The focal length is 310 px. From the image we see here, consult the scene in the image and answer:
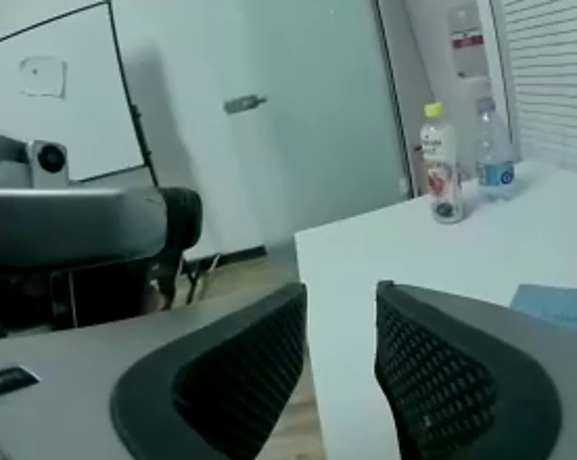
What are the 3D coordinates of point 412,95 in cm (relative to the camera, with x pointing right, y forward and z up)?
(73.8, 165.5, 77.5)

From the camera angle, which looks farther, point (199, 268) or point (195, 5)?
point (199, 268)

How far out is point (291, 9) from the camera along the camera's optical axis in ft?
4.362

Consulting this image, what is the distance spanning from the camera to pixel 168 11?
58.34 inches

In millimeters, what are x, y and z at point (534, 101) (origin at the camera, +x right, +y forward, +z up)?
(583, 569, 270)

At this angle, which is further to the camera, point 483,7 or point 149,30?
point 149,30

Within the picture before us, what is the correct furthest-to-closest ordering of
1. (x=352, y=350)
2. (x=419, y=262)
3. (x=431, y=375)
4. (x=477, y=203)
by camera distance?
(x=477, y=203) > (x=419, y=262) > (x=352, y=350) > (x=431, y=375)

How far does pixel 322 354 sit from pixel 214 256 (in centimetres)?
182.9

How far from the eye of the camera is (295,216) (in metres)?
1.802

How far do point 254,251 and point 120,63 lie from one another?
1.359 meters

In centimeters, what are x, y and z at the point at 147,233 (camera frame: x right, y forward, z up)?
(-4.5, 10.3, -0.3)

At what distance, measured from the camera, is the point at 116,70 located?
1394mm

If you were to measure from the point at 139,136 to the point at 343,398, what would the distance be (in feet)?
5.261

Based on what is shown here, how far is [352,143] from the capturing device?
1.630 meters

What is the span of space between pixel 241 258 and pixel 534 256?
188.3 cm

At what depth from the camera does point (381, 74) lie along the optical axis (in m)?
1.477

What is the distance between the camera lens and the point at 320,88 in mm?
1503

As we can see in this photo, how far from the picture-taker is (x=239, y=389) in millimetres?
91

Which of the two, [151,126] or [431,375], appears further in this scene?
[151,126]

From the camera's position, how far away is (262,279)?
1949 millimetres

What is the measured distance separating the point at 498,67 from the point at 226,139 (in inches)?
59.43

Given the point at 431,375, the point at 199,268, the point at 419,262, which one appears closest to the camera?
the point at 431,375

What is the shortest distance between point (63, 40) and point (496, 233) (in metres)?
1.977
